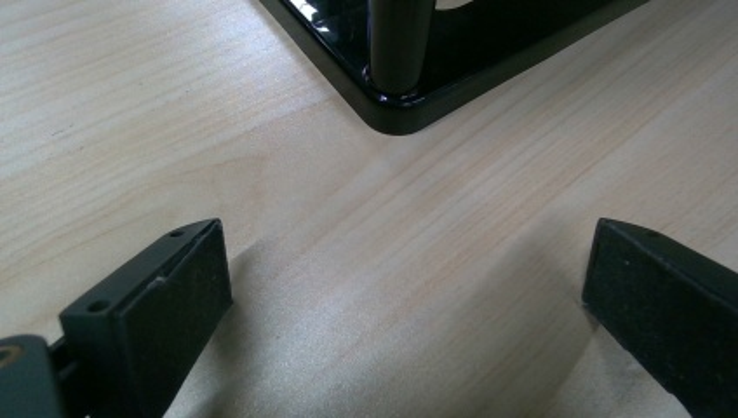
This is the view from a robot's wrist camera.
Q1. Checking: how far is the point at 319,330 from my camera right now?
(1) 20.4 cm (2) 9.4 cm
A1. (2)

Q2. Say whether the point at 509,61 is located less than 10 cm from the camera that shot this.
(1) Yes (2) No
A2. (2)

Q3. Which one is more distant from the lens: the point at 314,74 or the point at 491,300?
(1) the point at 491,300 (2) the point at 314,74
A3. (2)

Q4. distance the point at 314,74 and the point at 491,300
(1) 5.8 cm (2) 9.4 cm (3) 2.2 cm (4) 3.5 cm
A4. (2)

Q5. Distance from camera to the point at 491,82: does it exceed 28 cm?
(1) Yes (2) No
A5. (2)

